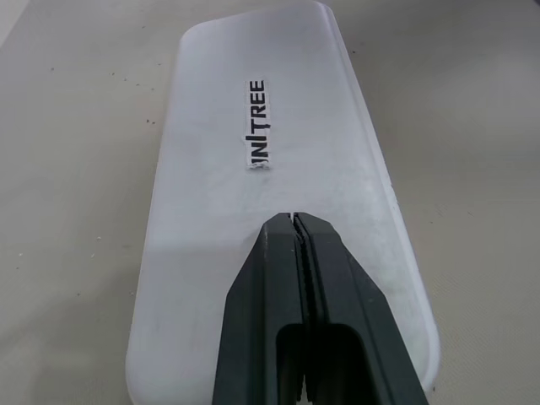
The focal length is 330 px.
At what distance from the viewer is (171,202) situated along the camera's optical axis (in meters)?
0.11

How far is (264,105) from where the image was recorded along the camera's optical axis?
124 millimetres

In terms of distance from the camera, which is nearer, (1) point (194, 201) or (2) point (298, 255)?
(2) point (298, 255)

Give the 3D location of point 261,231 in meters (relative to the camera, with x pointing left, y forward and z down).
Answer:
(0.002, 0.079, 0.006)

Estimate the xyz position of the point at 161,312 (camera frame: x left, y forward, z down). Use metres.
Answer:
(0.030, 0.094, 0.031)

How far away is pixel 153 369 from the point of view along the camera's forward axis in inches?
3.41

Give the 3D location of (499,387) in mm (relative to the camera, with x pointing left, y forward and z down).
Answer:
(-65, 93, 52)

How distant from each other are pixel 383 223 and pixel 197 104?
0.08 metres

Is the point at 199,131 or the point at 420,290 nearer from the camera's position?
the point at 420,290

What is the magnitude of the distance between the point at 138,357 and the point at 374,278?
0.07 metres

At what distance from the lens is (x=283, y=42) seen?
14.2 centimetres

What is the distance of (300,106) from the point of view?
12.3cm

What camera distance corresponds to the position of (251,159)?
0.374 ft

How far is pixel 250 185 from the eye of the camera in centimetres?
11.0

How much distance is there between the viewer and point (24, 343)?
0.13 metres

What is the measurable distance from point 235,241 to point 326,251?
36 mm

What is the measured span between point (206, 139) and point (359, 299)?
82 millimetres

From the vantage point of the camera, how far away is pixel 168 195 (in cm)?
11.3

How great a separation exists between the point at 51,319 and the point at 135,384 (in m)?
0.07

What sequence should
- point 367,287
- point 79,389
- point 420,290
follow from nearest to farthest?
point 367,287, point 420,290, point 79,389

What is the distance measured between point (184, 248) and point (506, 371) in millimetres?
101

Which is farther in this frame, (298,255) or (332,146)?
(332,146)

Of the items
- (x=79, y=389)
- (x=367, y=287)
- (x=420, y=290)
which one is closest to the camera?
(x=367, y=287)
